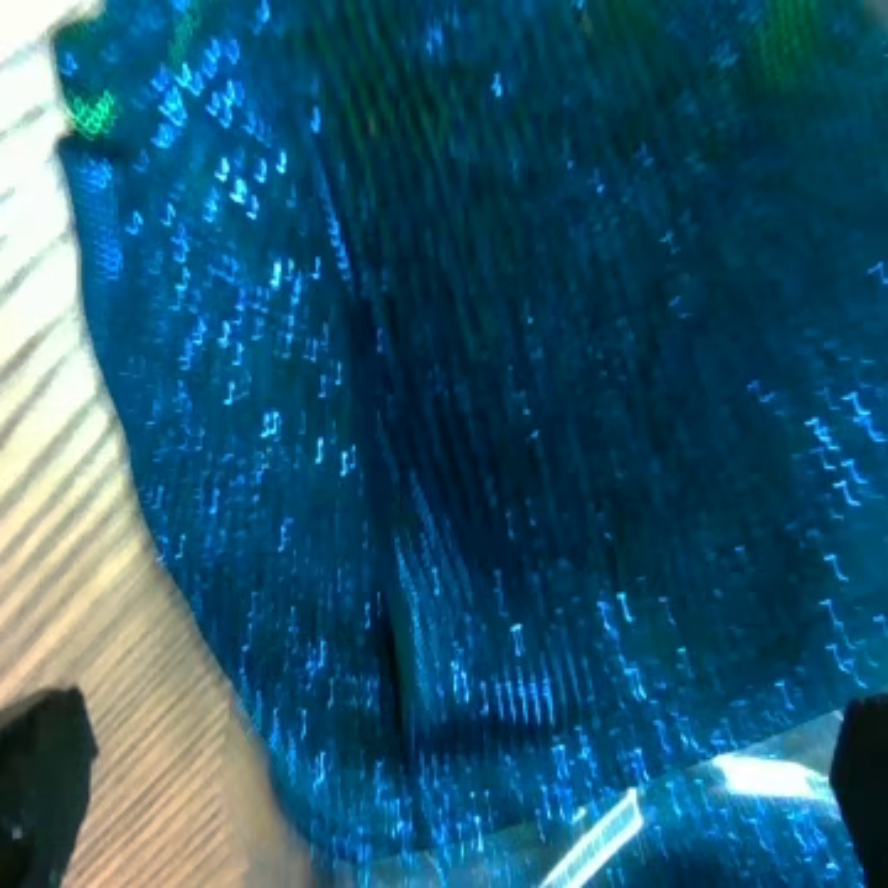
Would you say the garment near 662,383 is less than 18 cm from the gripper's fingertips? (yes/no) Yes
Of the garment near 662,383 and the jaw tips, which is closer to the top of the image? The garment near 662,383
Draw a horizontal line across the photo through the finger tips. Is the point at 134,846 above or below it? Below
